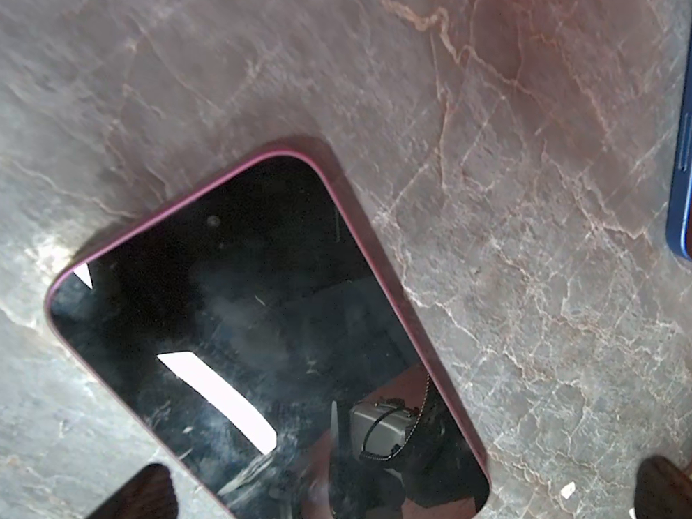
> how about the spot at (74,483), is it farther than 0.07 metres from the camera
yes
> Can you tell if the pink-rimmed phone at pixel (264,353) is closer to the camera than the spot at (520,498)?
yes
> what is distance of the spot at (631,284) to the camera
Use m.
0.167 metres, roughly.
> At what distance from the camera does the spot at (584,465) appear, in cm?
It's 19.4 centimetres away.
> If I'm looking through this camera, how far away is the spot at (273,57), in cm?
11.7 centimetres, roughly.
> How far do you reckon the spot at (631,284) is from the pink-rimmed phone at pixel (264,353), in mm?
About 134 millimetres, straight-line.
